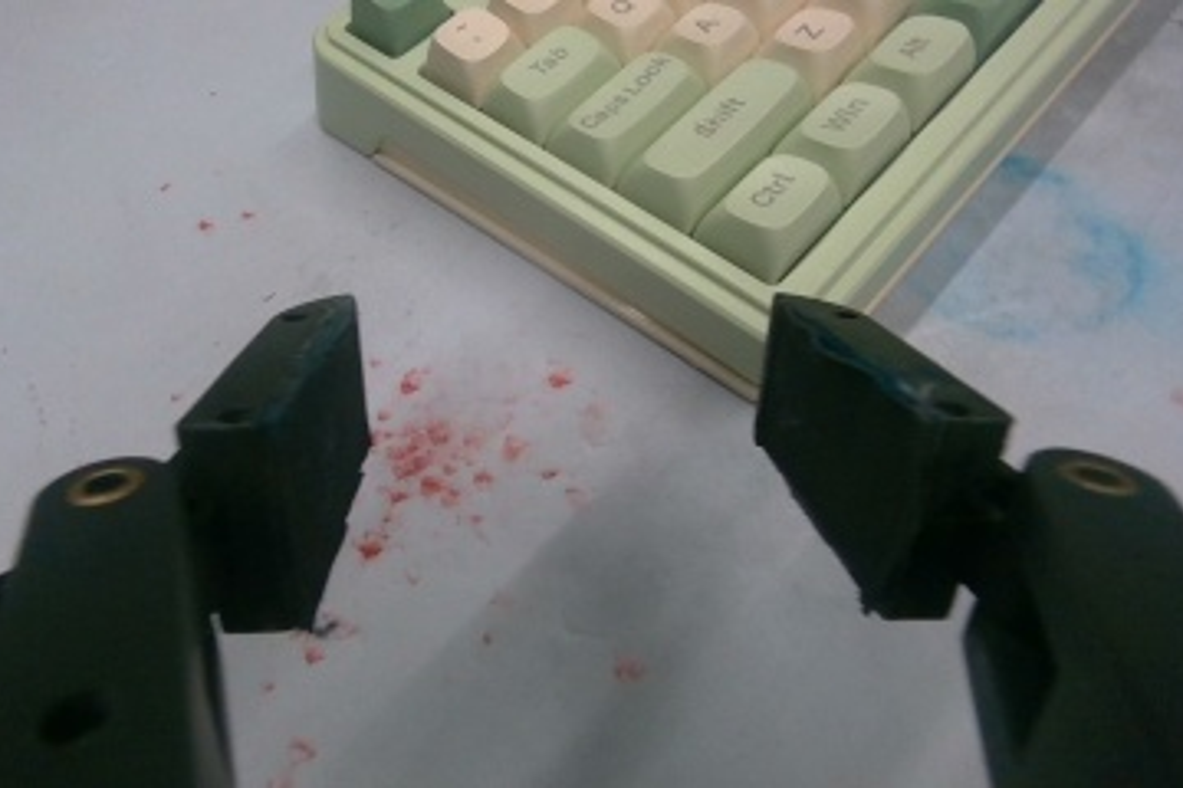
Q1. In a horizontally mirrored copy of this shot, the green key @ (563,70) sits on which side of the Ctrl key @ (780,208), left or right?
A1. Right

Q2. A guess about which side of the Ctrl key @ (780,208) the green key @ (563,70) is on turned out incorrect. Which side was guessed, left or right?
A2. Right

